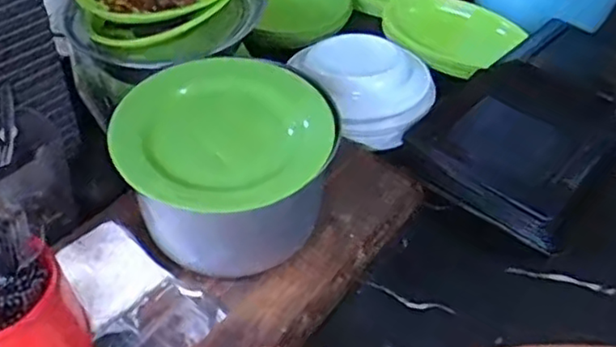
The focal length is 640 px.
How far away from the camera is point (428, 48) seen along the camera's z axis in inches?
38.96

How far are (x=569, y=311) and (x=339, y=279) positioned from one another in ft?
0.86

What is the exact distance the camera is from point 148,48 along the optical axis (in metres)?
0.83

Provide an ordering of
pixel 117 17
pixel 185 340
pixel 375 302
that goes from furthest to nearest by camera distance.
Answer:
pixel 117 17 > pixel 375 302 > pixel 185 340

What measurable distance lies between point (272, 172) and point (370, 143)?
26.5cm

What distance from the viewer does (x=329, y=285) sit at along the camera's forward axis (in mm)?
710

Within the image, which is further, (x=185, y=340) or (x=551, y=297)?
(x=551, y=297)

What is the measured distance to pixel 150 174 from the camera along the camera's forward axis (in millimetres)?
606

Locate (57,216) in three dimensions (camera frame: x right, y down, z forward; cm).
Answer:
(-28.5, 4.9, 71.8)

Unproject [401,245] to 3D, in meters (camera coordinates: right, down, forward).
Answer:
(0.109, 0.084, 0.776)

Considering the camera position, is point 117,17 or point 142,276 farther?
point 117,17

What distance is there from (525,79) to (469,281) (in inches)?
11.84

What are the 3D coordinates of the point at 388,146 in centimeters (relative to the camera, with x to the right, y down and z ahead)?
(10.6, -3.7, 86.1)

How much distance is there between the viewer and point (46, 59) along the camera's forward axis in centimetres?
68.8

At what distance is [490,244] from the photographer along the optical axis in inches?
30.53

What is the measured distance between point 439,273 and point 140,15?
492 millimetres

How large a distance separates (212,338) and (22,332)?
188 mm

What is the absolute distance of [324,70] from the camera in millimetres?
931

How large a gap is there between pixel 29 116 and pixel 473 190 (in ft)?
1.71

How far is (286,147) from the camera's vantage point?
0.65m

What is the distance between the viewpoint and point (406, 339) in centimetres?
69.6

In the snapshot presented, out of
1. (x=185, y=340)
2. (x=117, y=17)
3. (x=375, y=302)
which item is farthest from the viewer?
(x=117, y=17)
